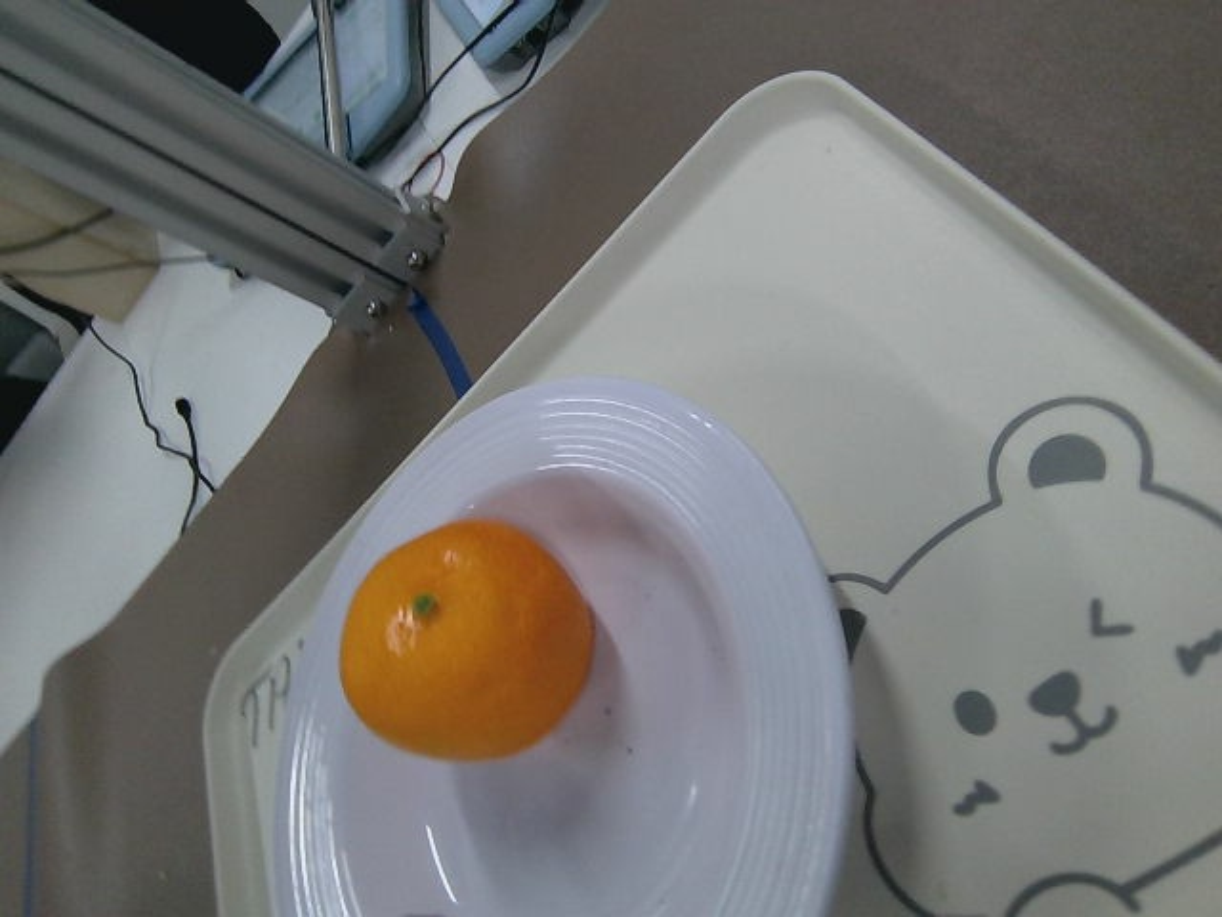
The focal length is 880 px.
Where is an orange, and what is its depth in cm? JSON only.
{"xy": [468, 629], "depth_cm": 22.2}
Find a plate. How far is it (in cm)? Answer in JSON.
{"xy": [631, 788], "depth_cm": 25.5}
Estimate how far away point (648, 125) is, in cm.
36.1
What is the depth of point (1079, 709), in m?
0.197
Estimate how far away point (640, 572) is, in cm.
25.7
